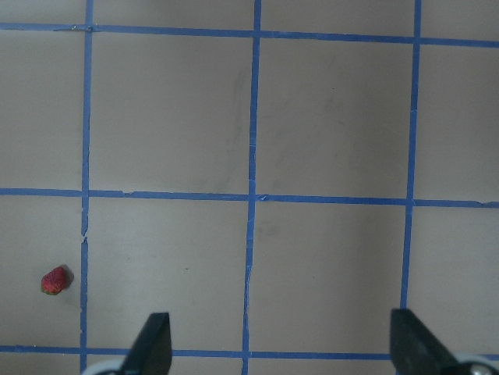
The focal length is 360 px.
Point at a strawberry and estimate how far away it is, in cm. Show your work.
Pixel: (56, 280)
Edges: (48, 273), (61, 290)
Size in the image = √((61 - 48)² + (290 - 273)²) = 21 px
Real size ≈ 3.0 cm
Distance = focal length × real size / size in the image = 360 × 3.0 / 21 = 51.4 cm
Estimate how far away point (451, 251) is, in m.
0.540
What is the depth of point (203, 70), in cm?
52.3
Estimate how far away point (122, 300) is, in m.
0.531
